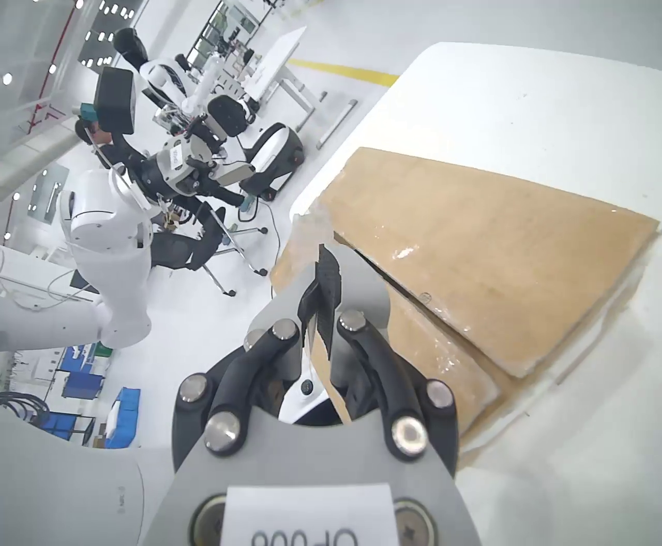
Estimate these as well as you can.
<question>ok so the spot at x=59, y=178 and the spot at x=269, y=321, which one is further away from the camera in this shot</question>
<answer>The spot at x=59, y=178.</answer>
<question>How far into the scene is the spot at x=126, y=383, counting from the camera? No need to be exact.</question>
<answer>11 feet.</answer>
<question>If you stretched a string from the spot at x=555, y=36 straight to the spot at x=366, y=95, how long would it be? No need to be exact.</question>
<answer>4 feet.</answer>
